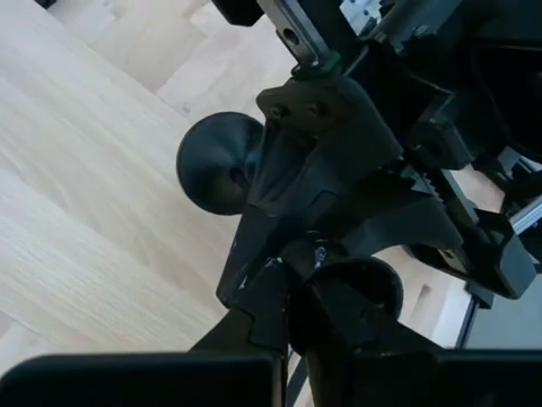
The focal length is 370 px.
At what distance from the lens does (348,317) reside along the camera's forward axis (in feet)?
0.228

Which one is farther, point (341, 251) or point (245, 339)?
point (341, 251)

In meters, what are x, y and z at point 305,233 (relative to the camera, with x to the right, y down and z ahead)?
(0.011, 0.010, 0.123)

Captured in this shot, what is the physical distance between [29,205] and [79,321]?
88mm

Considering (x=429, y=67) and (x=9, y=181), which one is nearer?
(x=429, y=67)

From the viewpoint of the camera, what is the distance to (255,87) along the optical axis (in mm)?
508

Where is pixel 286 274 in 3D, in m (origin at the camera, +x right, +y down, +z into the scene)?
(0.004, 0.018, 0.094)

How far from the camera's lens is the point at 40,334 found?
0.231 m

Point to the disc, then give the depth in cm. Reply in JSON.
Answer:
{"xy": [215, 164], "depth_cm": 16.4}

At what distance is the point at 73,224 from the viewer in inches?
9.96

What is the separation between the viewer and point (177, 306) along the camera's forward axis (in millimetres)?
269

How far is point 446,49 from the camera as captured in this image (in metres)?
0.110

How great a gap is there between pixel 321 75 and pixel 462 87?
43 millimetres

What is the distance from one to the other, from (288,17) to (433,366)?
0.107 meters

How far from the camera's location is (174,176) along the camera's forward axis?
289 millimetres

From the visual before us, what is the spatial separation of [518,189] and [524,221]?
2.50 inches

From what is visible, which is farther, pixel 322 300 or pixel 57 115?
pixel 57 115

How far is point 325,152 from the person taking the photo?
119mm
